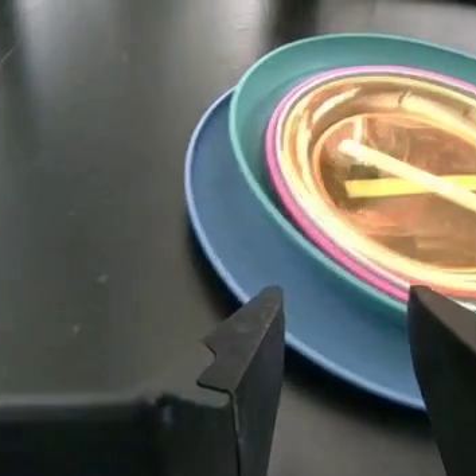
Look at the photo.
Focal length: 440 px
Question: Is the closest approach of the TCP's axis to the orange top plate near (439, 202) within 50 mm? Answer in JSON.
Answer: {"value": false}

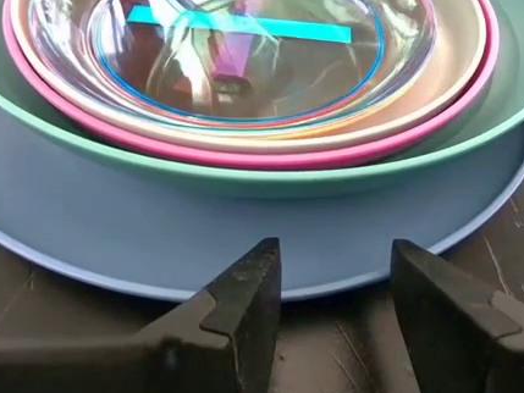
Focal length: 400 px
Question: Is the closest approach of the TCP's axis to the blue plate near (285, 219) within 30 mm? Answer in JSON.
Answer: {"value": true}

